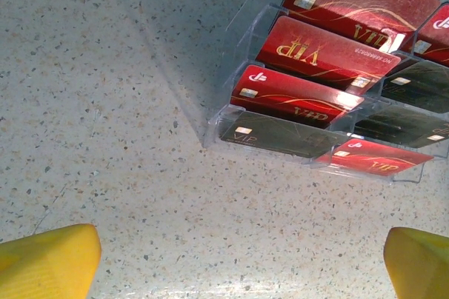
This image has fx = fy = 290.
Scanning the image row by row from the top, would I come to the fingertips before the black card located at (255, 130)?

No.

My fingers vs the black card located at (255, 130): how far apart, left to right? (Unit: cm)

To line the gripper up with the black card located at (255, 130), it needs to move 1.0 cm right.

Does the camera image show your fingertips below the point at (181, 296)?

No.

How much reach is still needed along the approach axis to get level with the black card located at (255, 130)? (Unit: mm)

To be level with the black card located at (255, 130), the gripper must still advance 127 mm.

